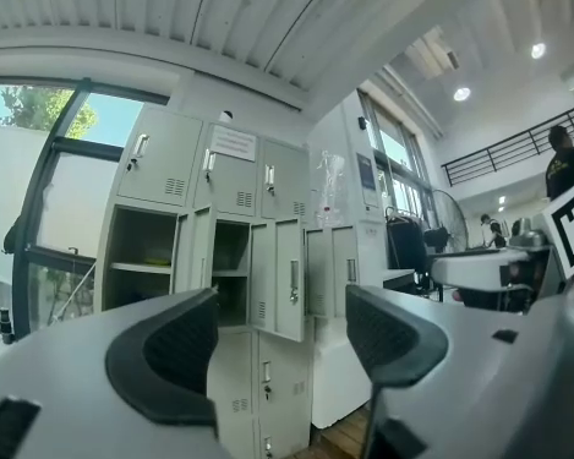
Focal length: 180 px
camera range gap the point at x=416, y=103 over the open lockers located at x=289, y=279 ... 301 centimetres
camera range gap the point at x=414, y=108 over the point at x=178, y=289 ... 324 centimetres
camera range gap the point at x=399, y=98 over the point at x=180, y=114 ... 294 centimetres
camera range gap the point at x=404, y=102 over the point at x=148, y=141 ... 312 centimetres
